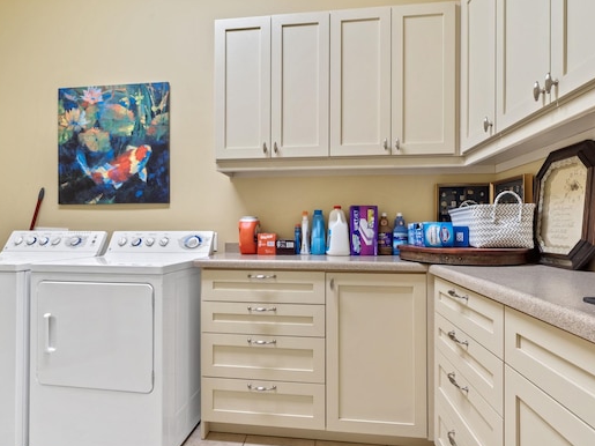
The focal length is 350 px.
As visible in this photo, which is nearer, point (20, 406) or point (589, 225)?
point (589, 225)

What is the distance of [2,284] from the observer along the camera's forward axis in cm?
159

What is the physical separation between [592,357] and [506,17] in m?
1.36

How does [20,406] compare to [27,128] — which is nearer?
[20,406]

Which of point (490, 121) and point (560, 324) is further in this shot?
point (490, 121)

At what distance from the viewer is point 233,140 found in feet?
6.65

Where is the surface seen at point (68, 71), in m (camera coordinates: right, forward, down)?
(-1.65, 2.52, -1.09)

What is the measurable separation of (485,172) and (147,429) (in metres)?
2.25

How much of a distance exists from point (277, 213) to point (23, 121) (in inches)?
79.5

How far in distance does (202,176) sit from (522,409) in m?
2.07

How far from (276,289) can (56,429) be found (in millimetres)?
1192

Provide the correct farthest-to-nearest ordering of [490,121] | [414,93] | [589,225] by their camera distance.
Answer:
[414,93] → [490,121] → [589,225]

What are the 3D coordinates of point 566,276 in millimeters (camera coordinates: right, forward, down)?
(879, 1165, 176)

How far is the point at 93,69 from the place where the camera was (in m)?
2.49

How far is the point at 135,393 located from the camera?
1.55 metres

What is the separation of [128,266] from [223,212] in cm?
87

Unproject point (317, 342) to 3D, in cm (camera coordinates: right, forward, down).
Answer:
(9, 169, 58)

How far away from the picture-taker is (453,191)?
216 centimetres

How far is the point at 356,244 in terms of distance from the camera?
2112 millimetres

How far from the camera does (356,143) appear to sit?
6.35ft

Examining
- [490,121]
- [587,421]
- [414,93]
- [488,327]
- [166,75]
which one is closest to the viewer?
[587,421]

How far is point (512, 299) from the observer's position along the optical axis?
0.88 m

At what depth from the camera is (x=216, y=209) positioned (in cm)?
237
